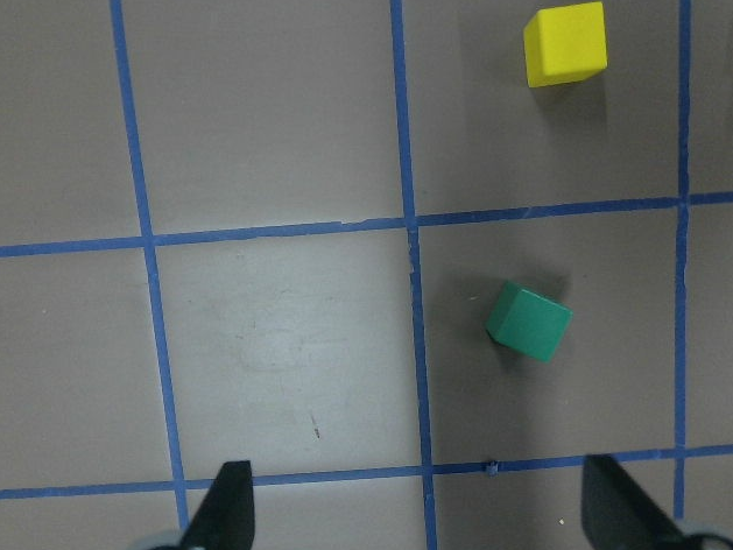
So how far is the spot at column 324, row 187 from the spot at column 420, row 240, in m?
Around 0.099 metres

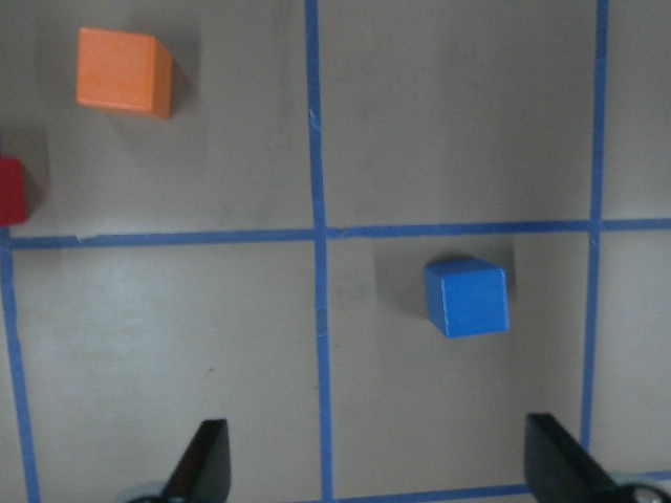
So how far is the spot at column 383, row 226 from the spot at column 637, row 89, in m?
Around 0.245 metres

